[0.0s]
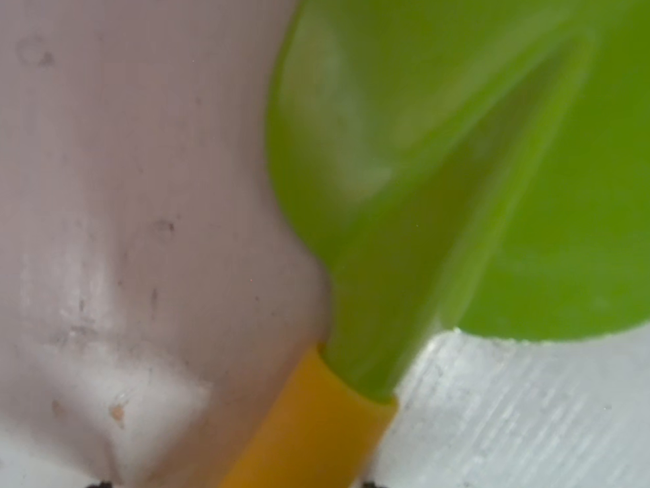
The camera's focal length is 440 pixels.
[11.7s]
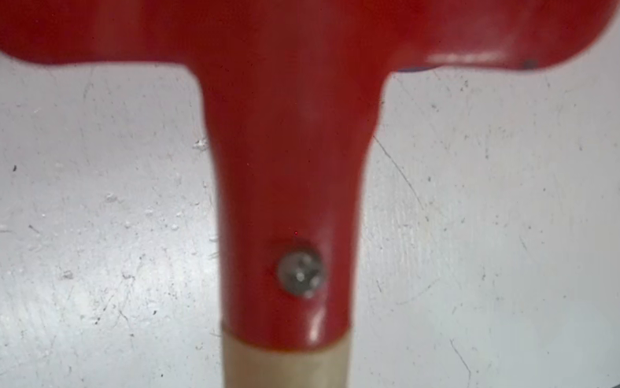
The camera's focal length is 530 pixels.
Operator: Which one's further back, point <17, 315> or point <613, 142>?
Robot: point <613, 142>
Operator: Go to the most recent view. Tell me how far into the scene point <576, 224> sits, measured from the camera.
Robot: roughly 11.6 inches
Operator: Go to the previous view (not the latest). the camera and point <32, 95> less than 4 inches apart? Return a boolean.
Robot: true
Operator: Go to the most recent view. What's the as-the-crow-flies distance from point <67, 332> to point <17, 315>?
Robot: roughly 0.8 inches
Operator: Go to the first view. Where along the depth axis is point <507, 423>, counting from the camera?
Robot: roughly 3.9 inches
